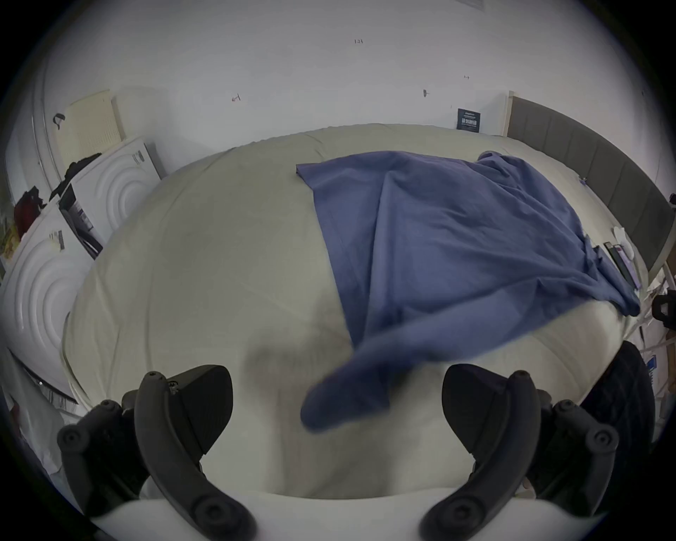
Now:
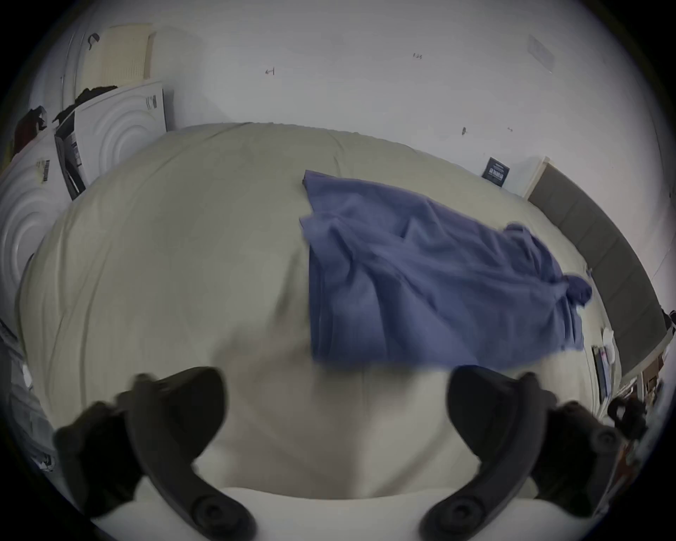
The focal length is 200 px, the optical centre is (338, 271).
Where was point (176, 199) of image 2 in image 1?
[197, 223]
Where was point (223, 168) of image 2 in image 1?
[227, 190]
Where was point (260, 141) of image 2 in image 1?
[249, 160]
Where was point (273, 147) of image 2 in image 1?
[262, 160]
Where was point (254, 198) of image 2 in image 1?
[262, 201]
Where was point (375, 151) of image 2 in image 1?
[351, 135]
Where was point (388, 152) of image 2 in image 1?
[363, 132]
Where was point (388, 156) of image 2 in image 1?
[363, 135]
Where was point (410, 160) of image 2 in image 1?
[384, 133]
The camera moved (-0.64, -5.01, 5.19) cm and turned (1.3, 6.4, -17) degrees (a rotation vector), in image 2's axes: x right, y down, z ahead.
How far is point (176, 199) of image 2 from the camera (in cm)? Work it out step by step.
Match in image 1: (197, 223)
Lens distortion: too large to triangulate
Depth ≈ 24.5 cm
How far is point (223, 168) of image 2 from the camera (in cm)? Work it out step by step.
Match in image 1: (227, 190)
Lens distortion: too large to triangulate
Depth ≈ 32.5 cm
